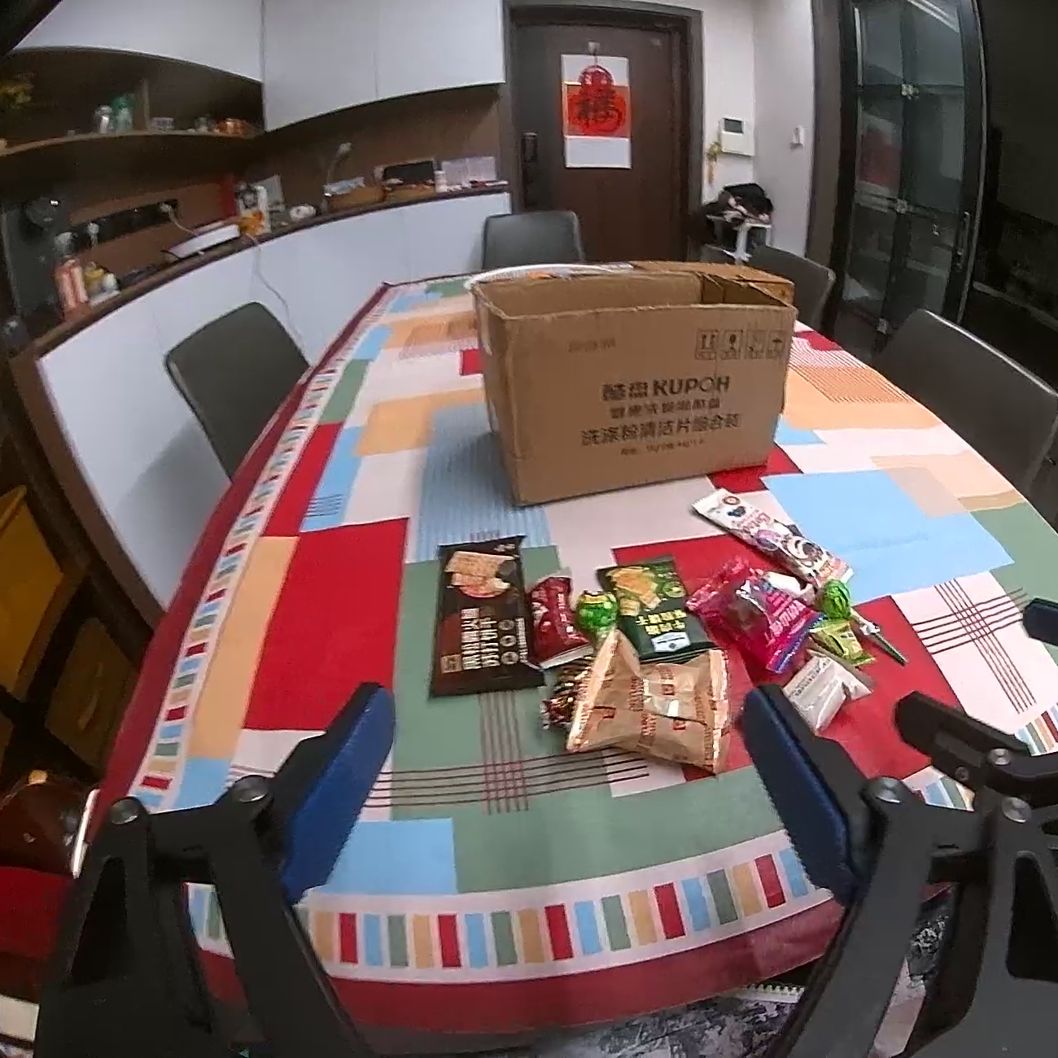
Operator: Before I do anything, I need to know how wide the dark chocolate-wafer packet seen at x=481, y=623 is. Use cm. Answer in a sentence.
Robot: The dark chocolate-wafer packet seen at x=481, y=623 is roughly 5.7 centimetres across.
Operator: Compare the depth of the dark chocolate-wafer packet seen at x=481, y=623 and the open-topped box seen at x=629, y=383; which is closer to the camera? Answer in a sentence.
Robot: Weighing the dark chocolate-wafer packet seen at x=481, y=623 against the open-topped box seen at x=629, y=383 for camera distance, the nearer is the dark chocolate-wafer packet.
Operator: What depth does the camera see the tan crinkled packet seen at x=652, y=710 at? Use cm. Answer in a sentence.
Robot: The camera sees the tan crinkled packet seen at x=652, y=710 at a depth of 22.5 centimetres.
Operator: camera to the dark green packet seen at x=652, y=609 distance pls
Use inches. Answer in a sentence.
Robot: The dark green packet seen at x=652, y=609 sits 11.8 inches from the camera.
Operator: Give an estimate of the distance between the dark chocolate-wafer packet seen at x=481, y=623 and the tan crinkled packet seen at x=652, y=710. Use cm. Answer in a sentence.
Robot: The 3D distance between the dark chocolate-wafer packet seen at x=481, y=623 and the tan crinkled packet seen at x=652, y=710 comes to 11.6 centimetres.
